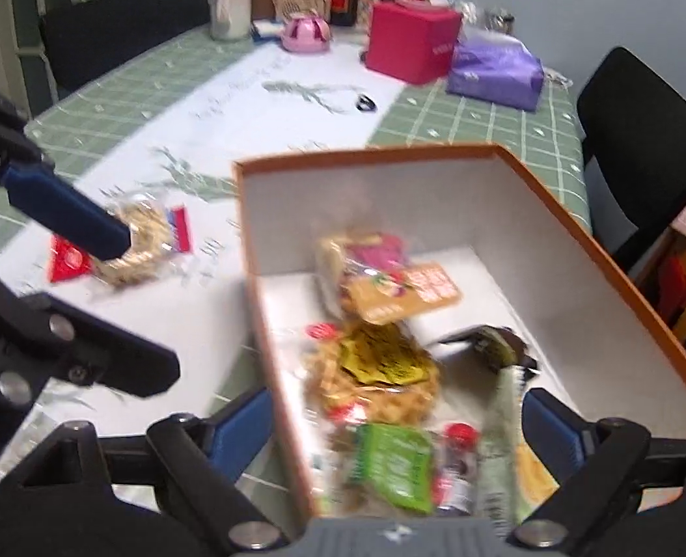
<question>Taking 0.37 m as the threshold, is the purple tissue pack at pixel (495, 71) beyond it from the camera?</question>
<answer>Yep.</answer>
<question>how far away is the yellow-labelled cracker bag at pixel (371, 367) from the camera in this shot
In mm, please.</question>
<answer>Around 309 mm.</answer>
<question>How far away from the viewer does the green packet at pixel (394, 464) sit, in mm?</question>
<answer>Around 245 mm.</answer>
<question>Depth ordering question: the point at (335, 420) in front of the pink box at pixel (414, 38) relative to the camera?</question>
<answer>Yep.</answer>
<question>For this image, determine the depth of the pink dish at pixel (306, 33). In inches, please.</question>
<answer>Around 31.0 in.</answer>
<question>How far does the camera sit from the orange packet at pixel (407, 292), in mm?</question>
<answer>Around 306 mm.</answer>
